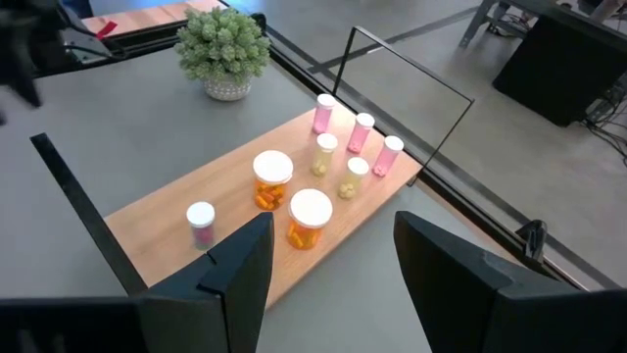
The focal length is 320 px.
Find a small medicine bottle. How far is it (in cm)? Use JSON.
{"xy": [272, 167], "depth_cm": 35.6}
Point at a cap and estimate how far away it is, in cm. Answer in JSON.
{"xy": [310, 204], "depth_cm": 33.8}
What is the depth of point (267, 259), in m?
0.095
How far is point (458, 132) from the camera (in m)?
2.019
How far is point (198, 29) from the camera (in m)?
0.495
